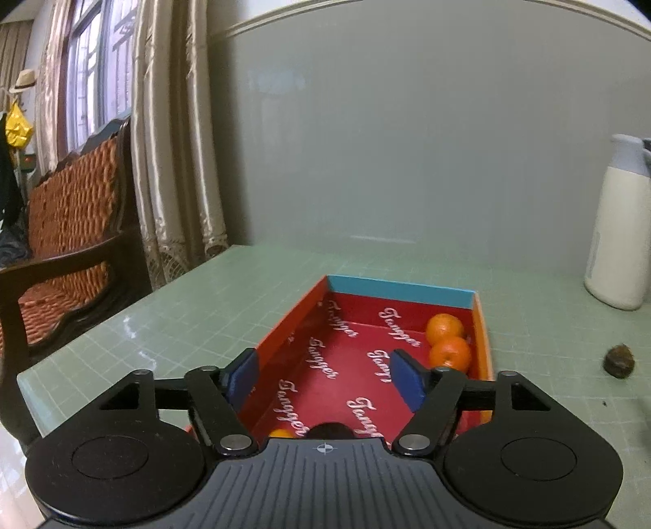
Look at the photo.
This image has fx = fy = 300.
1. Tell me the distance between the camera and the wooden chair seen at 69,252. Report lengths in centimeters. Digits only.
49
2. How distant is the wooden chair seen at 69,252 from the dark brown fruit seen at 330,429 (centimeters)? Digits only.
67
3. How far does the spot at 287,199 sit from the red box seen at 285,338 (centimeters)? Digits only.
44
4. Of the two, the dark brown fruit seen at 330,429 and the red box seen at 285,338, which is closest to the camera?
dark brown fruit
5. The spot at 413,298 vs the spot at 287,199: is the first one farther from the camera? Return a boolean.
False
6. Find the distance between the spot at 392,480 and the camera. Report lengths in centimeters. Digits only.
5
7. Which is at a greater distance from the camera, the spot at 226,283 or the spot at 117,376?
spot at 226,283
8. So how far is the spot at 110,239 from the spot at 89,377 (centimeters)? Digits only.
48
